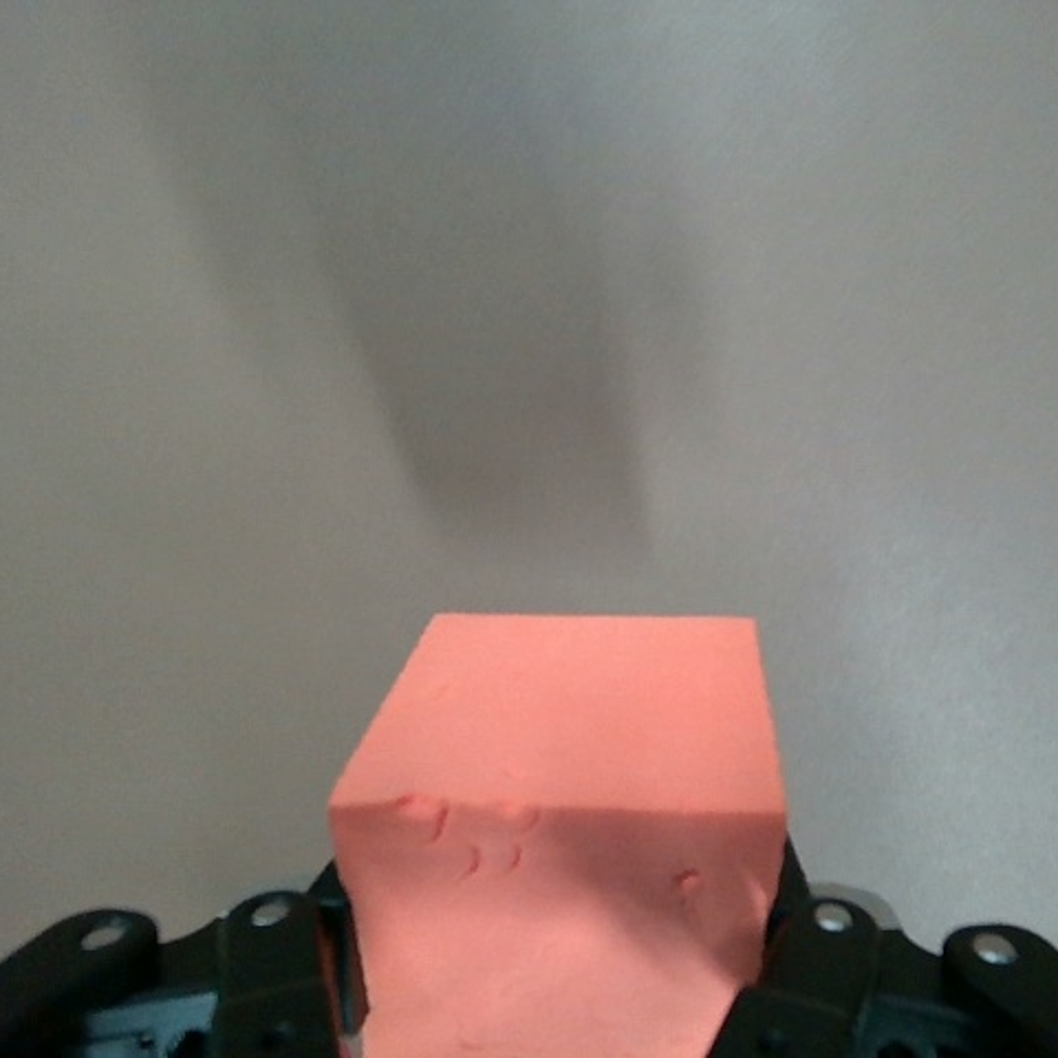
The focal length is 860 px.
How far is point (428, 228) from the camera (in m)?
0.26
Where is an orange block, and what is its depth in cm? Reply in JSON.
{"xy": [560, 814], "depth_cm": 10.9}
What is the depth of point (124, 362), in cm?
27.5
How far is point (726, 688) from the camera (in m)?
0.14
